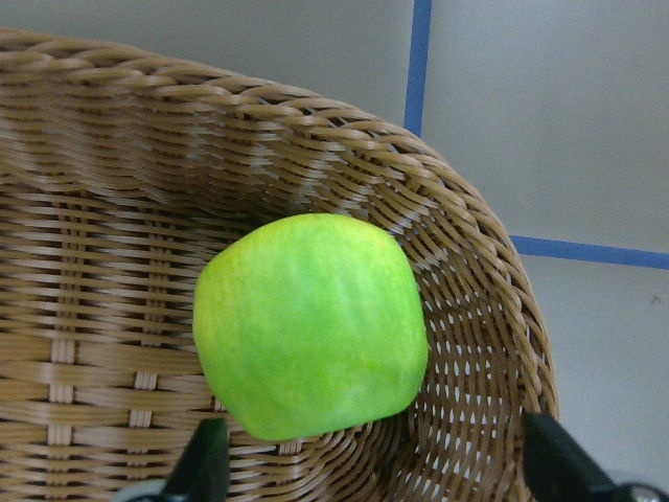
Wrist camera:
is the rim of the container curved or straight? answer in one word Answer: curved
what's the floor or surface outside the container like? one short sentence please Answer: it's a pale grey surface with blue lines across it.
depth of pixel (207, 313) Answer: around 17.1 centimetres
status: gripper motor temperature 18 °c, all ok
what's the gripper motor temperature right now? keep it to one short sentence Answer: the gripper motor is at 18 °c.
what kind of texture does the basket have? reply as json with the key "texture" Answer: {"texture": "woven"}
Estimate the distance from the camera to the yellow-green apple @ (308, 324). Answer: around 16.1 centimetres
